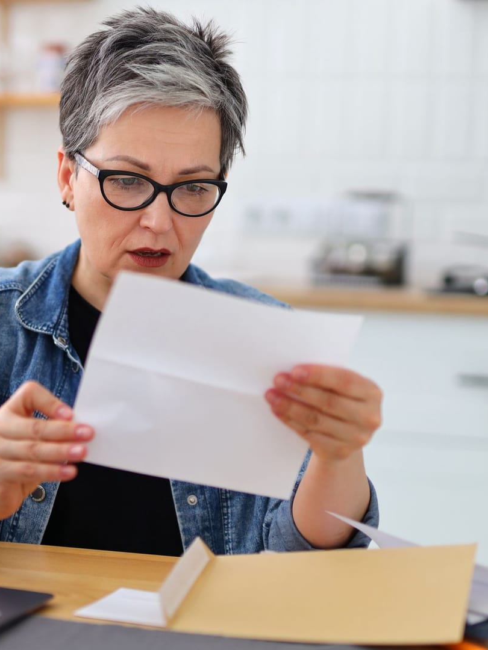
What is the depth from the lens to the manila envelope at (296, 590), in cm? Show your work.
Edge pixels: (155, 595), (468, 600)
Physical size across the view ≈ 26.1 cm
Size in the image = sqrt((468 - 155)^2 + (600 - 595)^2) = 313 px
Focal length ≈ 1000 px
Depth = focal length * physical size / size in the image = 1000 * 26.1 / 313 = 83.4 cm
